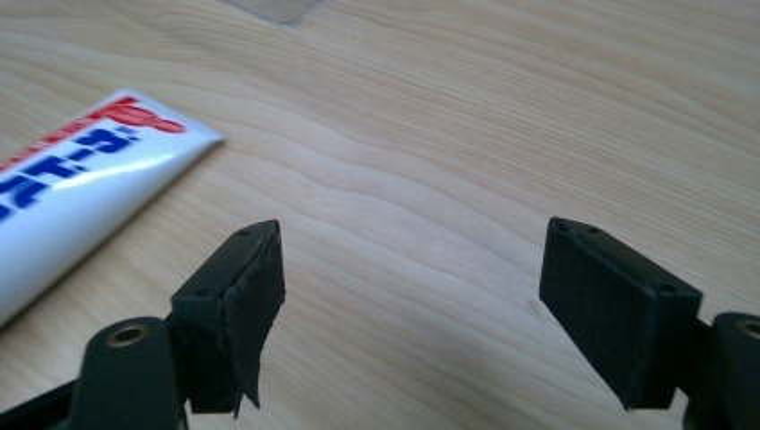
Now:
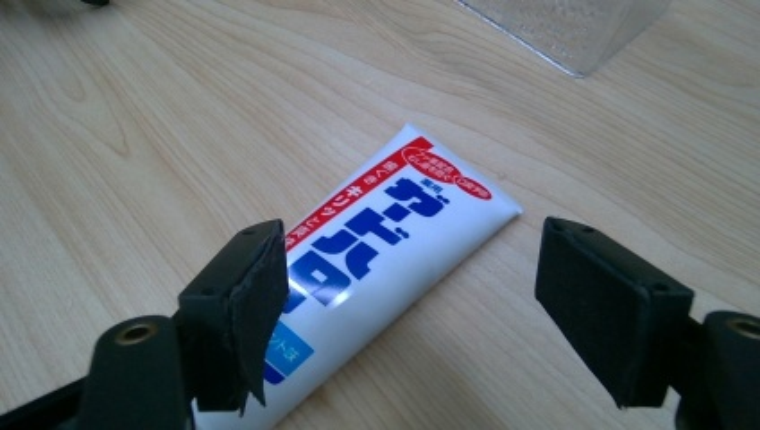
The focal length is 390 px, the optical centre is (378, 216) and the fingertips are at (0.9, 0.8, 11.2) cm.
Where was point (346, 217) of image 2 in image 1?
[25, 166]
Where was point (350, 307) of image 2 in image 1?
[19, 234]
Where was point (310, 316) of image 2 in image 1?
out of view
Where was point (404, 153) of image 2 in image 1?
[106, 110]
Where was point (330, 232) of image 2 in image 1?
[5, 178]
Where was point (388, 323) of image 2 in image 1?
[82, 249]
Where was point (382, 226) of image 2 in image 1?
[60, 166]
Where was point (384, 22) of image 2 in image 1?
[122, 14]
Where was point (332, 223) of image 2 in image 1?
[9, 172]
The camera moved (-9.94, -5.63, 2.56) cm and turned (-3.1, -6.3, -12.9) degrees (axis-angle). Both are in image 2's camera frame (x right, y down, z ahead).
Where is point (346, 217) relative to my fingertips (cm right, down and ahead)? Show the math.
Same point in image 1: (25, 166)
Lens distortion: small
With the camera's turn undone = (25, 166) rotated by (3.1, 6.3, 12.9) degrees = (112, 82)
Parallax in x = 112 - 346 = -234 px
Pixels from centre = 112 - 378 = -266 px
Depth = (focal length * move right - pixels from centre * move ahead) / parallax = (390 * (-9.94) - (-266) * 2.56) / (-234) = (-3876.6 - (-680.96)) / (-234) = -3195.64 / (-234) = 13.7 cm
Right of the camera = (x - centre x) * depth / focal length = (346 - 378) * 13.7 / 390 = -1.1 cm
Down from the camera = (y - centre y) * depth / focal length = (217 - 216) * 13.7 / 390 = 0.0 cm
Offset = (right, down, depth) - fingertips = (-1.1, 0.0, 13.7) - (0.9, 0.8, 11.2) = (-2.0, -0.8, 2.5) cm
Would closing now pinch that exact spot? no
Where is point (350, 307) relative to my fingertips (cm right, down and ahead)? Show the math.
Same point in image 1: (19, 234)
Lens distortion: small
With the camera's turn undone = (19, 234) rotated by (3.1, 6.3, 12.9) degrees = (96, 143)
Parallax in x = 96 - 350 = -254 px
Pixels from centre = 96 - 378 = -282 px
Depth = (focal length * move right - pixels from centre * move ahead) / parallax = (390 * (-9.94) - (-282) * 2.56) / (-254) = (-3876.6 - (-721.92)) / (-254) = -3154.68 / (-254) = 12.4 cm
Right of the camera = (x - centre x) * depth / focal length = (350 - 378) * 12.4 / 390 = -0.9 cm
Down from the camera = (y - centre y) * depth / focal length = (307 - 216) * 12.4 / 390 = 2.9 cm
Offset = (right, down, depth) - fingertips = (-0.9, 2.9, 12.4) - (0.9, 0.8, 11.2) = (-1.8, 2.1, 1.2) cm
Would closing now pinch that exact spot? no
